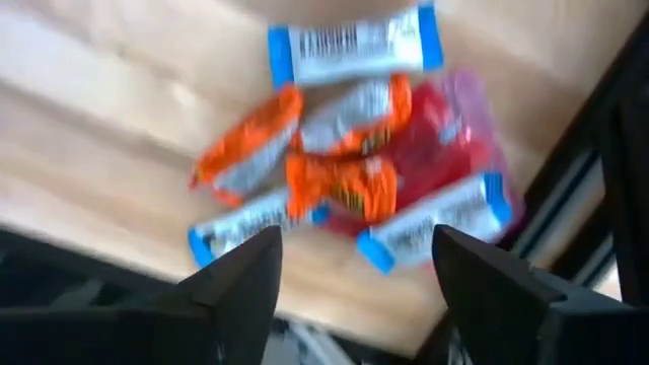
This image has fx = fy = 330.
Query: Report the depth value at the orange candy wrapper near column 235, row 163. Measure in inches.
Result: 7.4
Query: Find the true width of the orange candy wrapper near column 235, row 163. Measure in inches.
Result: 1.2
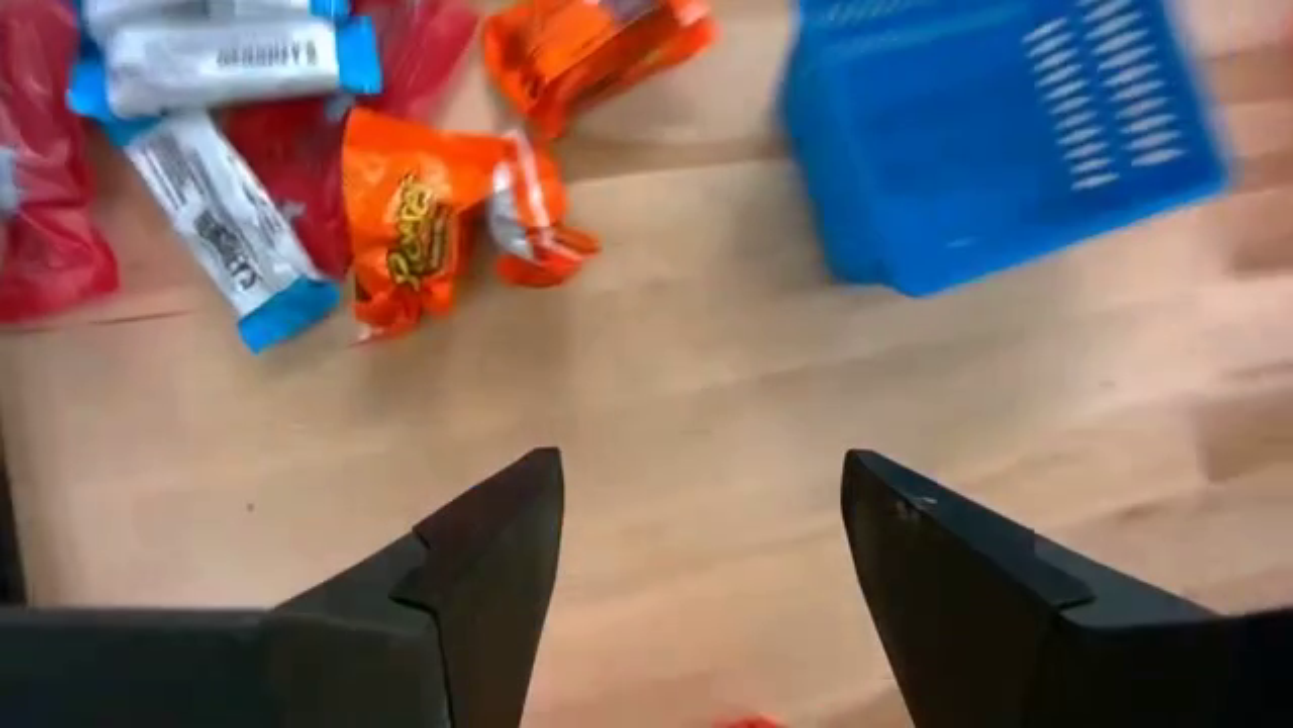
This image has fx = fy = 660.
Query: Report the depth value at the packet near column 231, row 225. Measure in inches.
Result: 8.3
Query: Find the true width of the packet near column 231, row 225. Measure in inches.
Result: 1.2
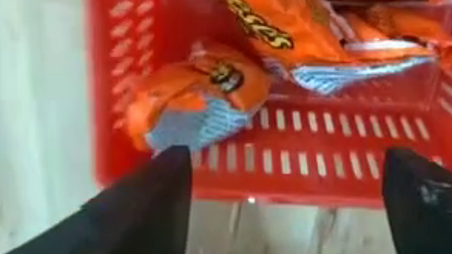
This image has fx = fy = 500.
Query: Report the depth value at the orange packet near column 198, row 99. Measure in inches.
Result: 6.9
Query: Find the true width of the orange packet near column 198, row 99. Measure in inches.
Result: 1.3
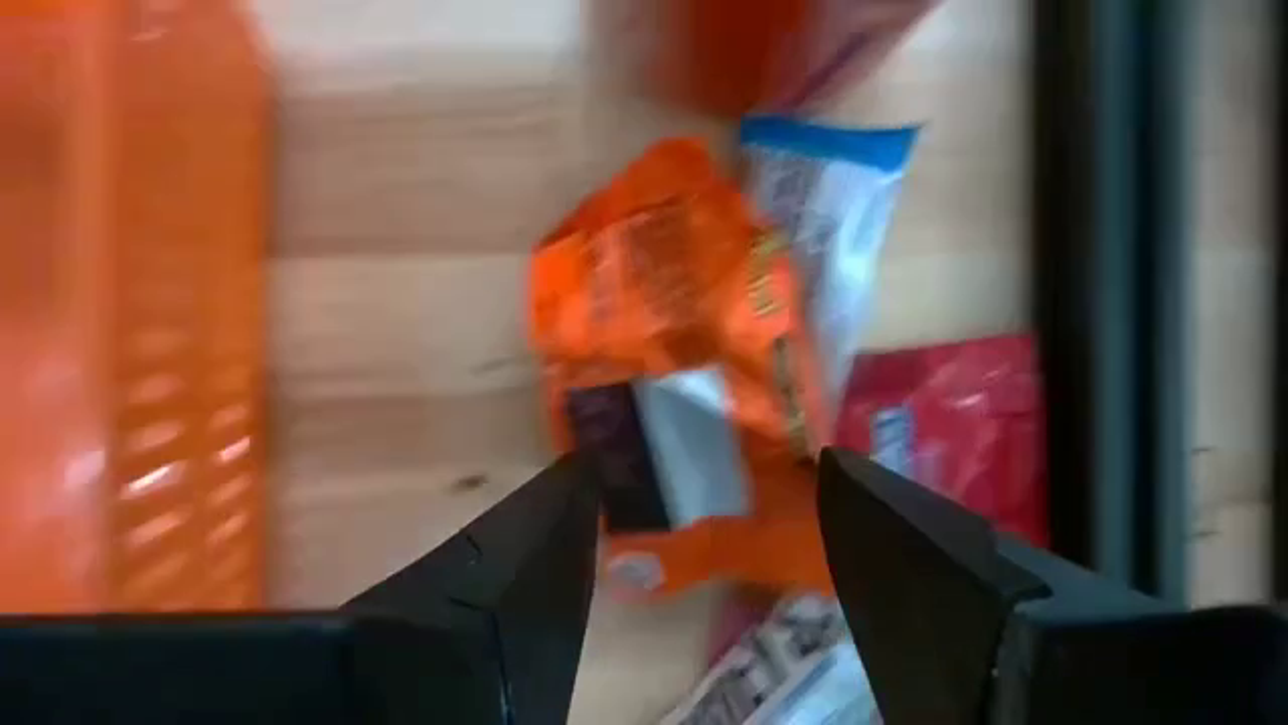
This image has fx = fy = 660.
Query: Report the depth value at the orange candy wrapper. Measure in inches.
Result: 4.5
